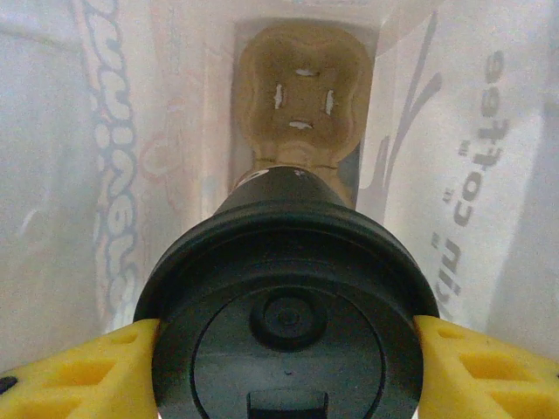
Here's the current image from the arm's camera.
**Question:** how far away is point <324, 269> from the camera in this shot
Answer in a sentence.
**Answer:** By my estimate, point <324, 269> is 7.3 cm from the camera.

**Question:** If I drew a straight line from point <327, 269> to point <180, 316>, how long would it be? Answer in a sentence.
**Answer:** Point <180, 316> lies at a distance from point <327, 269> of about 3.4 cm.

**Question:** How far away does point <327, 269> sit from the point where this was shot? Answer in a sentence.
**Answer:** The range from the camera to point <327, 269> is 7.3 cm.

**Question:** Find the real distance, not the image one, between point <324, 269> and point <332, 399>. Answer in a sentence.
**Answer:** The direct distance between point <324, 269> and point <332, 399> works out to 3.6 cm.

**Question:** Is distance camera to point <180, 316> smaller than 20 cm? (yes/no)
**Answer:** Yes

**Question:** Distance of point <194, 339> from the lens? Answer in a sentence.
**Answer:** The camera sees point <194, 339> at a depth of 7.7 cm.

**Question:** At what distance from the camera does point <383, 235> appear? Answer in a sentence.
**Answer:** Point <383, 235> has a depth from the camera of 8.3 cm.

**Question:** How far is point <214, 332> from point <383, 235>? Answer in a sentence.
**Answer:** The straight-line distance between point <214, 332> and point <383, 235> is 4.6 cm.

